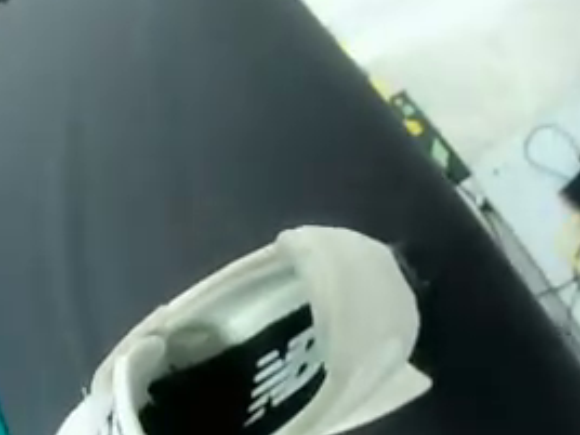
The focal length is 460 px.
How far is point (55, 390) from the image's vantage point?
30.1cm

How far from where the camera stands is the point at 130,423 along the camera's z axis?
0.143 meters

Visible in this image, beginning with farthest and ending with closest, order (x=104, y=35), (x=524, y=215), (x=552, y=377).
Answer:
(x=524, y=215)
(x=104, y=35)
(x=552, y=377)

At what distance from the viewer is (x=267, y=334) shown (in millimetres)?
215

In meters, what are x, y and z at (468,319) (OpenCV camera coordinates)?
(0.093, 0.053, 0.221)

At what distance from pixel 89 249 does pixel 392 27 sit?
3.622ft

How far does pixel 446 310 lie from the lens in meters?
0.226

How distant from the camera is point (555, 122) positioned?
87.5cm

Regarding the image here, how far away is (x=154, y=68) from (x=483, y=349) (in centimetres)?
32.0

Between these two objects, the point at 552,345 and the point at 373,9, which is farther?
the point at 373,9

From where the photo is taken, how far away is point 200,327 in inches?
7.81

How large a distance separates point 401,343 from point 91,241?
250 millimetres

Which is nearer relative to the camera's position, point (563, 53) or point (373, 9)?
point (563, 53)

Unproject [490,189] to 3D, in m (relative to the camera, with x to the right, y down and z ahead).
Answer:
(0.411, -0.068, 0.892)

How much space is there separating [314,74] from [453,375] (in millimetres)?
209

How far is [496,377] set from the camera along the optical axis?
20.8cm

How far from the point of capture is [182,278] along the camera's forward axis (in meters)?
0.283

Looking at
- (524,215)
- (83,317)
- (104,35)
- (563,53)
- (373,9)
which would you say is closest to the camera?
(83,317)

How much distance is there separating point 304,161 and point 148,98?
151 mm

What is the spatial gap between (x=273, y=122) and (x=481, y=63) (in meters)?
0.971

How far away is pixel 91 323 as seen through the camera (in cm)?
30.1

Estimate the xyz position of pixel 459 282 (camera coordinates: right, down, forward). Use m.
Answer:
(0.090, 0.034, 0.229)

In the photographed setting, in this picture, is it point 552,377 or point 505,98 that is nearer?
point 552,377
